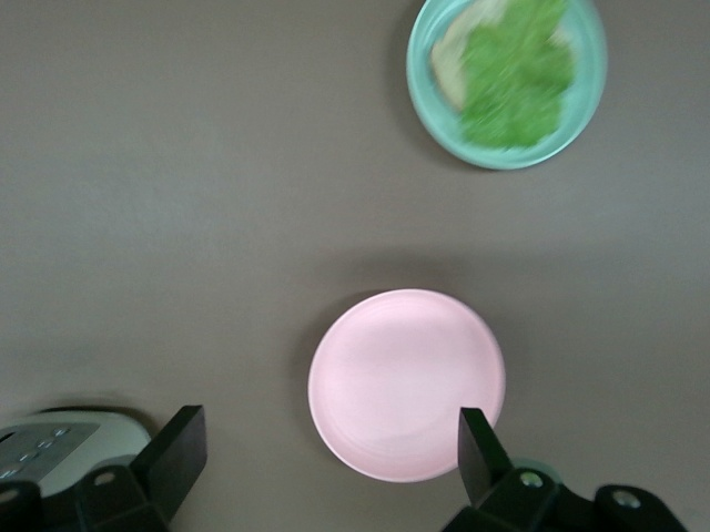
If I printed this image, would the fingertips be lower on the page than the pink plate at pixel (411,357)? Yes.
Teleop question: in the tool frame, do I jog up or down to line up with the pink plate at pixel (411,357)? Down.
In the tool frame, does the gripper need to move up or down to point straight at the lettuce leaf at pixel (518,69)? Up.
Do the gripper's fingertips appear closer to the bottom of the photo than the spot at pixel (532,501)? No.
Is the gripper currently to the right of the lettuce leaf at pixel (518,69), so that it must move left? No.
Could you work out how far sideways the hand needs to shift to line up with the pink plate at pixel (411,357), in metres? Right: 0.065 m.
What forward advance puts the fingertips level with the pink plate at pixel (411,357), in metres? About 0.281 m.
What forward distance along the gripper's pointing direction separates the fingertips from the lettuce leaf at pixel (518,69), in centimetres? About 27.0 cm.
